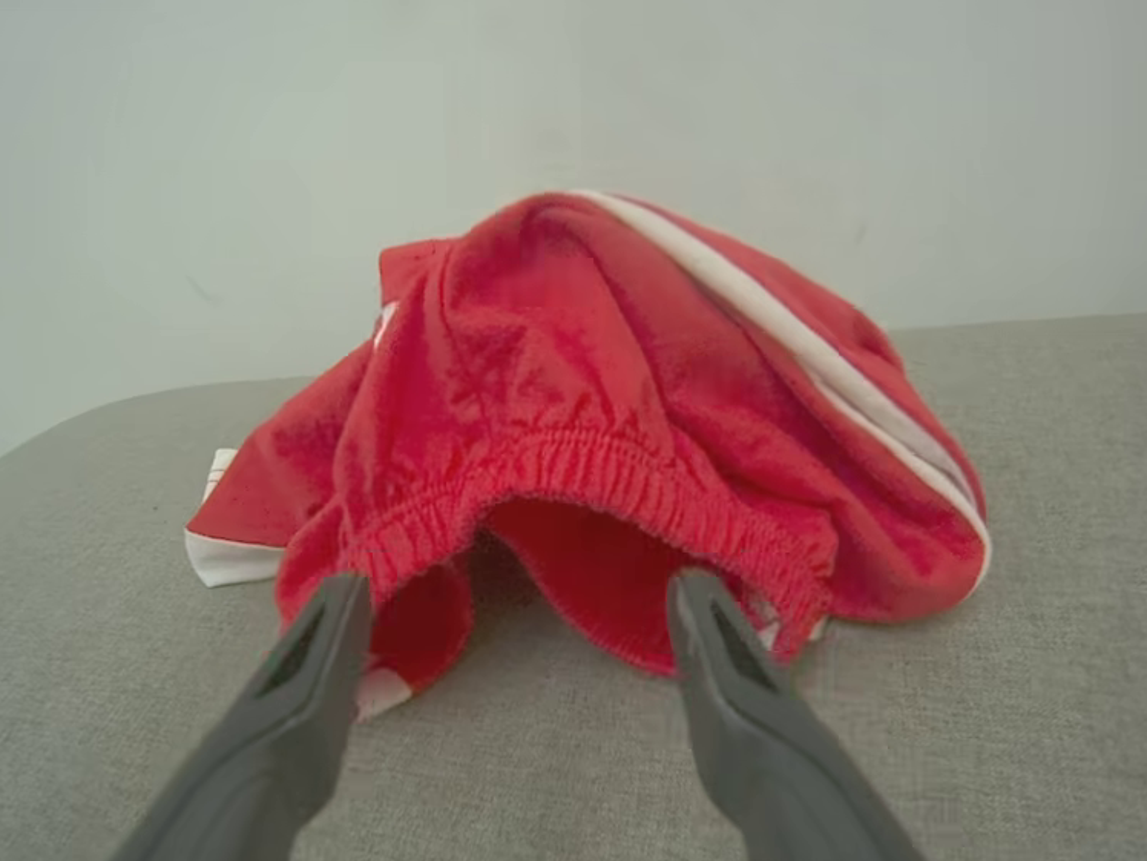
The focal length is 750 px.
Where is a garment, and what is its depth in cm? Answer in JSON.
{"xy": [615, 402], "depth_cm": 15.6}
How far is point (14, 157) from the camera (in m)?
0.658
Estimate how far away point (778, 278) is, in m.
0.177
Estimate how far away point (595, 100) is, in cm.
47.4
